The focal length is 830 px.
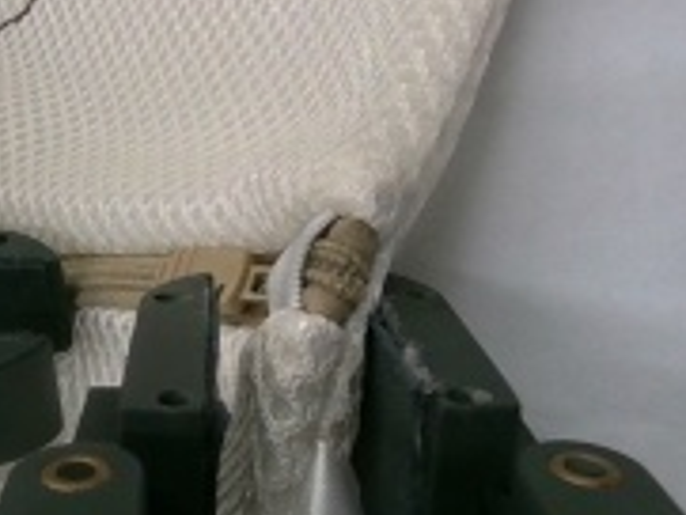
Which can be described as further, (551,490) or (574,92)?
(574,92)

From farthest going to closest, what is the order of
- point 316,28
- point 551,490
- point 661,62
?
point 316,28 → point 661,62 → point 551,490

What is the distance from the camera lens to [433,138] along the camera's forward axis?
106 millimetres

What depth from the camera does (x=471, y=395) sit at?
0.073 m

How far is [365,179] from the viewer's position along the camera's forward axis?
4.07 inches

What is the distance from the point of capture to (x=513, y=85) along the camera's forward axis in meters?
0.115

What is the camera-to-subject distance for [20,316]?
131mm

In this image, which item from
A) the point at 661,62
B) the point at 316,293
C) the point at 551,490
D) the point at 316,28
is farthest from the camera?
the point at 316,28

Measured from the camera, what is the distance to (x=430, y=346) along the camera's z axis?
0.268ft

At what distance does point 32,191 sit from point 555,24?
0.322ft

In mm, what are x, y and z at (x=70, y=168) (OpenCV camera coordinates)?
(-55, -18, 160)

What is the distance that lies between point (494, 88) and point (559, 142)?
0.041 feet

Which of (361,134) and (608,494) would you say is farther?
(361,134)

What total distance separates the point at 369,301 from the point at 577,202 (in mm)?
35

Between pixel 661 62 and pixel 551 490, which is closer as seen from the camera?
pixel 551 490

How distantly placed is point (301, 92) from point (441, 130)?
42 mm

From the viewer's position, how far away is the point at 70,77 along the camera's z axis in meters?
0.178

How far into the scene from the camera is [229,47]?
16.4cm

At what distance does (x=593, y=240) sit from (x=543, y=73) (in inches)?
1.09

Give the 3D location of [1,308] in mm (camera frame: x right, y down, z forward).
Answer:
(-56, 8, 130)

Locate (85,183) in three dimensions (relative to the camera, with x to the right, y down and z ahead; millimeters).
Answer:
(-50, -14, 156)

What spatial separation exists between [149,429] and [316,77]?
3.35 inches

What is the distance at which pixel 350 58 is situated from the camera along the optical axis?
135mm
